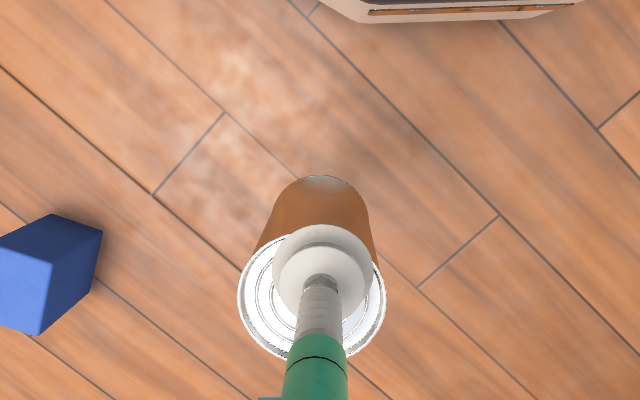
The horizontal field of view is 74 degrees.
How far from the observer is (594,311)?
472mm

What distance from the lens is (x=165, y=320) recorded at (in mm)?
493

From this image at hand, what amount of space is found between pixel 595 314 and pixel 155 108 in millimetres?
519

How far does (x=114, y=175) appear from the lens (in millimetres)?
448

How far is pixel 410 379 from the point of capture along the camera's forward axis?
50.3cm

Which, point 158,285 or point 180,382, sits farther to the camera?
point 180,382

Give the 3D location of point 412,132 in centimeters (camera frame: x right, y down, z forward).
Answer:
(9.2, -6.7, 42.6)

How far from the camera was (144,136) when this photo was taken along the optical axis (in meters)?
0.44

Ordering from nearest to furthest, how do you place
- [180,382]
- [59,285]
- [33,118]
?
1. [59,285]
2. [33,118]
3. [180,382]

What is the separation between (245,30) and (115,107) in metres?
0.15

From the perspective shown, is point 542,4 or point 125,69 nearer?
point 542,4

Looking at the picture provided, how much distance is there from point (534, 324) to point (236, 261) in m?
0.34

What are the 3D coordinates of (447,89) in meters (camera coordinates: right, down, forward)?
(0.123, -0.107, 0.414)

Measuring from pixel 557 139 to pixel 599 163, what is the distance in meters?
0.05

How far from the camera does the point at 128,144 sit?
43.9cm

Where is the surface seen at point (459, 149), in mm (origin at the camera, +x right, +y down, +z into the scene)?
(140, -51, 429)

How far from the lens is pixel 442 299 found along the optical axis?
47.4cm

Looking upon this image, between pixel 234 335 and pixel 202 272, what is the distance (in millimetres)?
85

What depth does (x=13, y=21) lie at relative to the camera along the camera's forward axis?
411 mm

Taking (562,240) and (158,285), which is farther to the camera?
(158,285)

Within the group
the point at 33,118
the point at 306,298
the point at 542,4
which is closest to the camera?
the point at 306,298

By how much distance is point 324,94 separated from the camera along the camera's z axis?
419 millimetres

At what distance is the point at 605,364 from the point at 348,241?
47.1 cm
